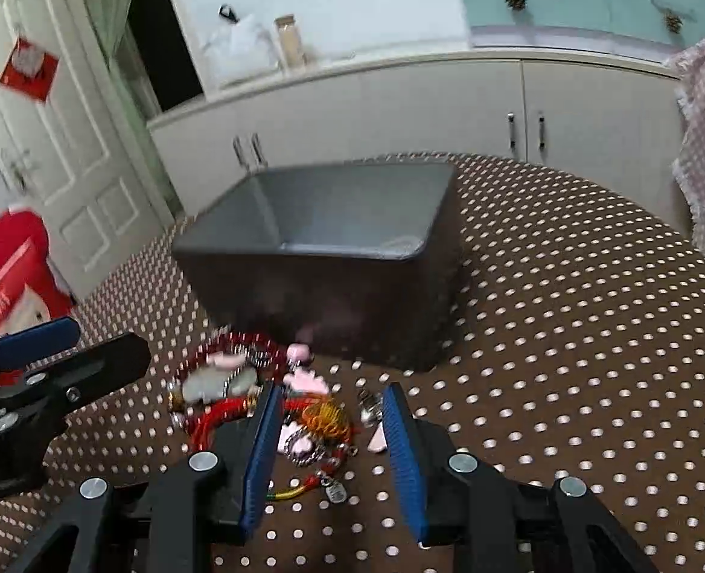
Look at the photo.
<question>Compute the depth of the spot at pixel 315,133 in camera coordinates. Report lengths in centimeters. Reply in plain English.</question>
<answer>The range from the camera to the spot at pixel 315,133 is 91.0 cm.</answer>
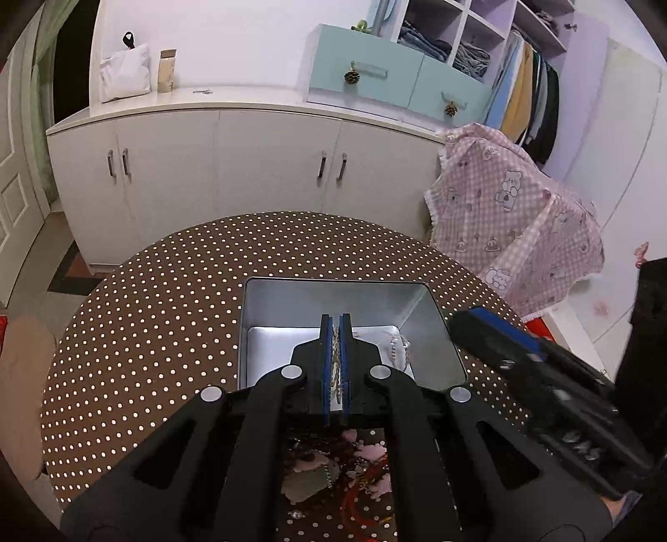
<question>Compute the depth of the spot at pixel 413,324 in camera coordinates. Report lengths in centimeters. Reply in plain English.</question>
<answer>The range from the camera to the spot at pixel 413,324 is 20.6 cm.</answer>
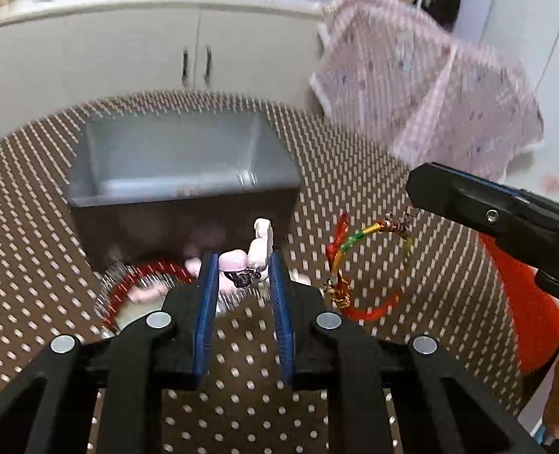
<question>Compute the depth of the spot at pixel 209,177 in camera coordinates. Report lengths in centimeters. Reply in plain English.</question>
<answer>The range from the camera to the spot at pixel 209,177 is 26.8 cm.</answer>
